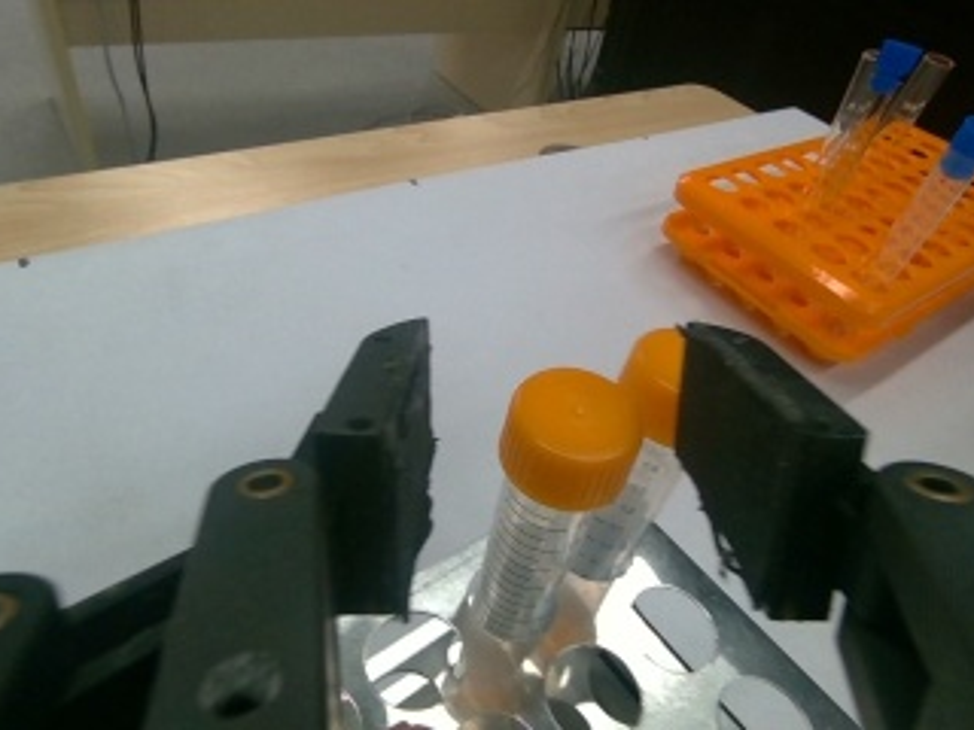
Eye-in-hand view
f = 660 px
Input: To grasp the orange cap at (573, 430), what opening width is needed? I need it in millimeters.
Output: Approx. 19 millimeters.
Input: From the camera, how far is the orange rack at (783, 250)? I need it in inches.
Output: Approx. 12.3 inches.
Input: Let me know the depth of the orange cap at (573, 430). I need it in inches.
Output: Approx. 3.8 inches.
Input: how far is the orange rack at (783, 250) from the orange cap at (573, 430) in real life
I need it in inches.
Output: Approx. 10.2 inches.
